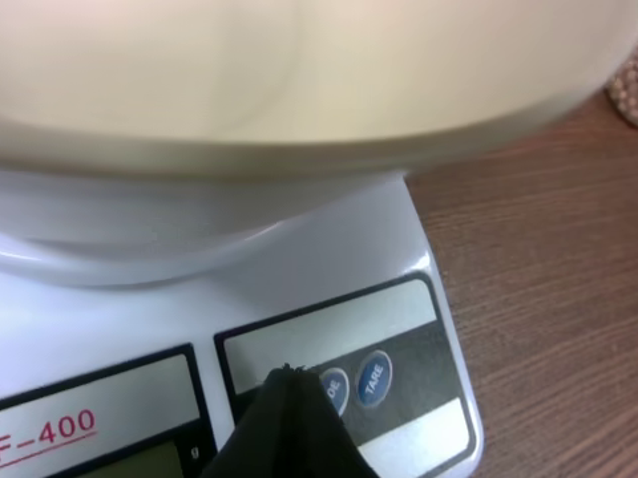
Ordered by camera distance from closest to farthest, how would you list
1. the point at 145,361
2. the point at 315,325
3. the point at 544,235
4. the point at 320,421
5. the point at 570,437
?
the point at 320,421, the point at 145,361, the point at 315,325, the point at 570,437, the point at 544,235

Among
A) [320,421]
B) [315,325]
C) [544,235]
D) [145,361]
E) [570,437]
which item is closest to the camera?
[320,421]

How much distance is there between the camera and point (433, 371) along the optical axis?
127 mm

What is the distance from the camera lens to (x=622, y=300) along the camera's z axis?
0.656 feet

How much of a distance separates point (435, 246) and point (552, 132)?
107 mm

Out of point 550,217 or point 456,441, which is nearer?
point 456,441

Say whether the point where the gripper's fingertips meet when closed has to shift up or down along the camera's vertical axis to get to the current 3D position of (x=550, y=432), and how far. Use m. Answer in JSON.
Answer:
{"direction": "down", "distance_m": 0.037}

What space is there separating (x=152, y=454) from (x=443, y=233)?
0.409 ft

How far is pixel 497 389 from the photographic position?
0.513 feet

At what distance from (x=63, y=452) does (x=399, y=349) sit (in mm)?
85

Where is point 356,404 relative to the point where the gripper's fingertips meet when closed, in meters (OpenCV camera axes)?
(0.015, 0.010, 0.019)

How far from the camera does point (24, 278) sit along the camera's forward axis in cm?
8.5

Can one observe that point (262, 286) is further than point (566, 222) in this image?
No

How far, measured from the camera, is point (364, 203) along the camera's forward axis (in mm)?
130

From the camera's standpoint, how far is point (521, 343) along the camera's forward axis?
6.59 inches

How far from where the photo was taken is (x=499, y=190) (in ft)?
0.62

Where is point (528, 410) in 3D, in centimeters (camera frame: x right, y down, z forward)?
(7.6, 6.3, 15.9)

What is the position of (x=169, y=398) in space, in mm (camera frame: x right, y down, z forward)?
(-33, 35, 93)

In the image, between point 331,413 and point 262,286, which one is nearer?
point 331,413

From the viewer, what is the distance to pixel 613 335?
19.0 centimetres

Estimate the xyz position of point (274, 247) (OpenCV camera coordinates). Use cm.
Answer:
(-1.2, 0.2, 11.3)

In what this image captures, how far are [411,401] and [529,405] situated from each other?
6.6 cm

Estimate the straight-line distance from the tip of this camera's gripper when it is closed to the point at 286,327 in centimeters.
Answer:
1.9

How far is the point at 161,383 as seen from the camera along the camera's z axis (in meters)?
0.09

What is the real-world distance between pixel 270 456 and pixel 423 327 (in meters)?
0.08

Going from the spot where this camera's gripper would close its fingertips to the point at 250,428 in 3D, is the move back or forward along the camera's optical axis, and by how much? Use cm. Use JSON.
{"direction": "back", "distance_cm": 2.8}

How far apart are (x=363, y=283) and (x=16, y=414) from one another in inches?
3.37
